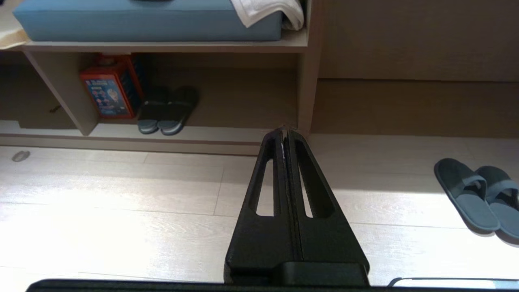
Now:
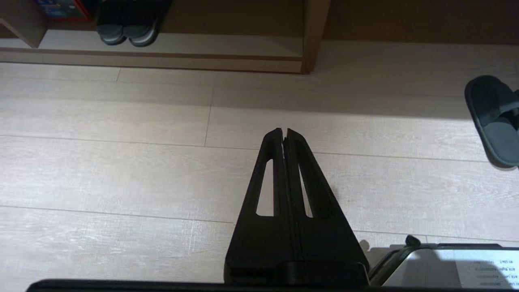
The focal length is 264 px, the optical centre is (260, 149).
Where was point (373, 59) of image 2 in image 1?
[354, 147]
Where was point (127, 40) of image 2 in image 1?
[159, 130]
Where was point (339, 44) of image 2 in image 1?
[326, 136]
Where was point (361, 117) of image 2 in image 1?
[350, 191]
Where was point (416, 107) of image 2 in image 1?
[395, 183]
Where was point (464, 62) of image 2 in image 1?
[428, 149]
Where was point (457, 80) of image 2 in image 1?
[426, 162]
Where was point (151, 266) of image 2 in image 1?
out of view
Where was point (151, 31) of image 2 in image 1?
[179, 124]
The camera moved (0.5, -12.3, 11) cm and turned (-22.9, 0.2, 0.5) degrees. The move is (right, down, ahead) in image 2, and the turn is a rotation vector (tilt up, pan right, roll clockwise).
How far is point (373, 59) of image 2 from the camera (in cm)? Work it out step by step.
In image 1: (354, 147)
Lens distortion: small
With the camera's turn undone = (354, 147) rotated by (22.9, -0.2, -0.5) degrees = (361, 34)
Shift in y = 34 − 59 = -25 px
Pixels from centre = 34 − 149 = -115 px
Depth = (focal length × move down − pixels from centre × move ahead) / shift = (264 × (-12.3) − (-115) × 11) / (-25) = (-3247.2 − (-1265)) / (-25) = -1982.2 / (-25) = 79.3 cm
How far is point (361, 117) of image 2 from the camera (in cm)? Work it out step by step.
In image 1: (350, 191)
Lens distortion: small
With the camera's turn undone = (350, 191) rotated by (22.9, -0.2, -0.5) degrees = (350, 83)
Shift in y = 83 − 117 = -34 px
Pixels from centre = 83 − 149 = -66 px
Depth = (focal length × move down − pixels from centre × move ahead) / shift = (264 × (-12.3) − (-66) × 11) / (-34) = (-3247.2 − (-726)) / (-34) = -2521.2 / (-34) = 74.2 cm
